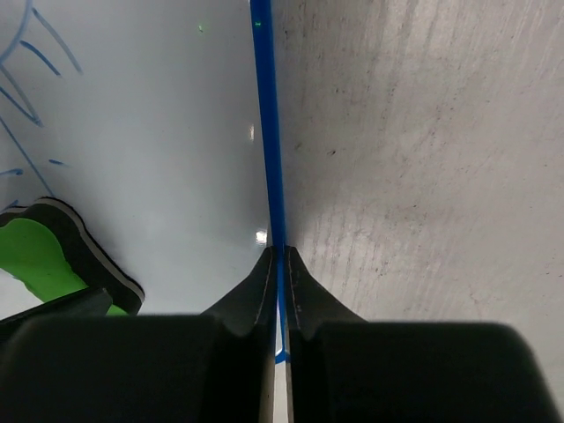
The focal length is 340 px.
**Question:** In a straight line, how far is the whiteboard at (x=129, y=122) from the fingertips, in m? No need to be exact. Just the number.
**Answer:** 0.08

**Question:** Work out how far the gripper fingertips are from the thin blue drawing at (x=26, y=44). (in m) No need to be exact. Just the number.
**Answer:** 0.12

